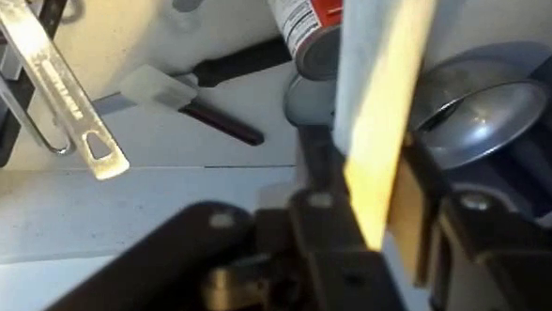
**please estimate depth for the spot at pixel (236, 119)
Reply in plain English.**
The camera is 31 inches from the spot at pixel (236, 119).

**Is the separation between the spot at pixel (406, 54) and the camera under 10 inches? Return a boolean.**
true

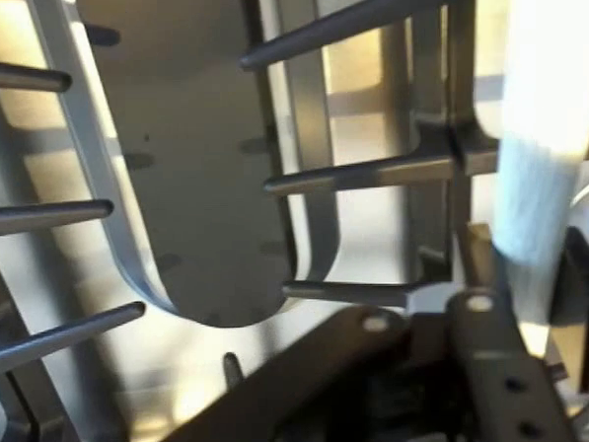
**please estimate depth for the spot at pixel (238, 346)
Reply in plain English.**
The camera is 18 inches from the spot at pixel (238, 346).

**Is the separation between the spot at pixel (296, 93) and the camera under 6 inches? Return a boolean.**
false

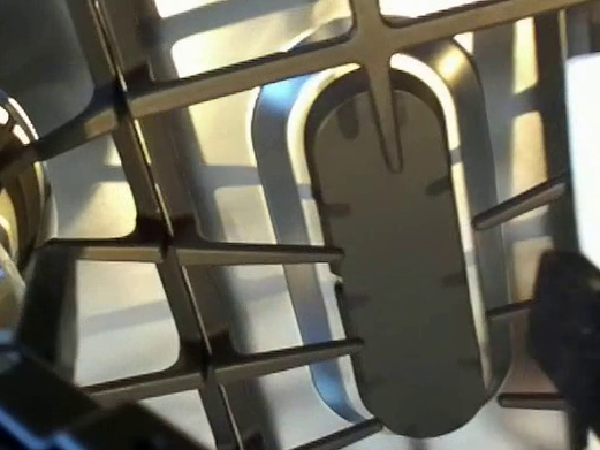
**please estimate depth for the spot at pixel (195, 252)
Reply in plain English.**
The camera is 15 inches from the spot at pixel (195, 252).

**Is the separation between the spot at pixel (65, 104) and the camera under 7 inches? Return a boolean.**
false

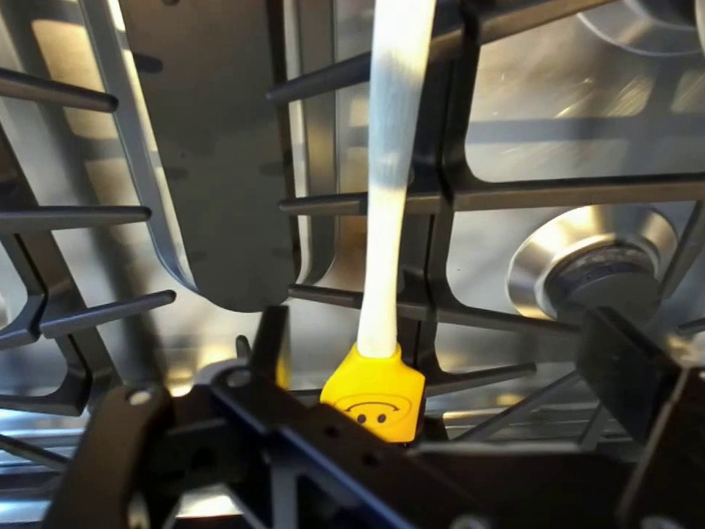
**please estimate depth for the spot at pixel (155, 335)
Reply in plain English.**
The camera is 16 inches from the spot at pixel (155, 335).

**Is the separation between the spot at pixel (243, 23) and the camera under 15 inches? Return a boolean.**
true

